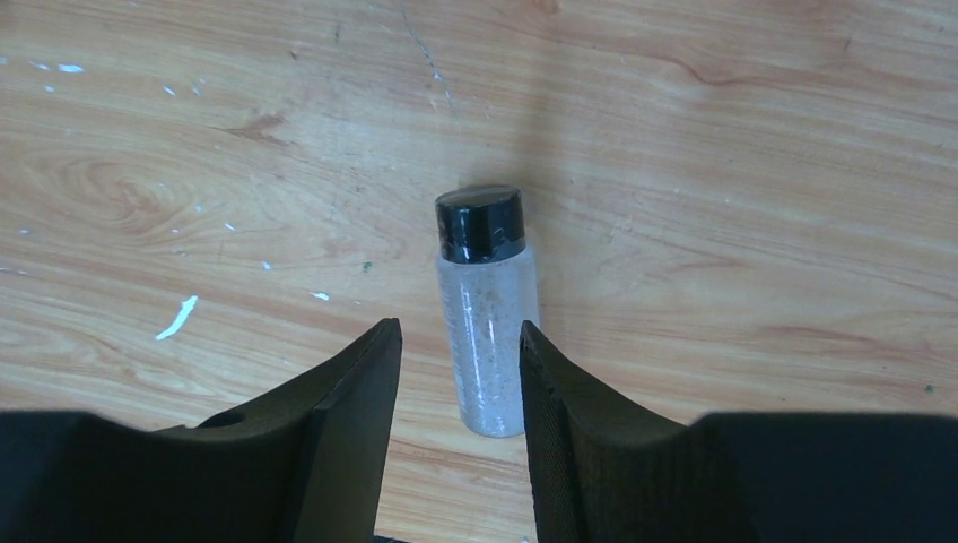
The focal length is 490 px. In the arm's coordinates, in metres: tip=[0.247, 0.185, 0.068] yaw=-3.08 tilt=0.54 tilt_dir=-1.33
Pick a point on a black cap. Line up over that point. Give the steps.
Black cap: at (477, 209)
Going straight down, the gripper lands at: (462, 310)
Gap right in the image ≈ 0.005 m
Gap up in the image ≈ 0.035 m
Image right, in the arm's axes = (cos(yaw), sin(yaw)) = (cos(-3.08), sin(-3.08)) = (-0.998, -0.062)
Image up, in the arm's axes = (-sin(yaw), cos(yaw)) = (0.062, -0.998)
Move = gap right · image right + gap up · image up = 0.005 · (-0.998, -0.062) + 0.035 · (0.062, -0.998) = (-0.003, -0.035) m
Target = tip + move = (0.247, 0.185) + (-0.003, -0.035) = (0.244, 0.150) m
Distance to move = √((-0.003)² + (-0.035)²) = 0.035 m
Lined up to begin with (within 0.02 m)? 0.035 ≥ 0.02, so no
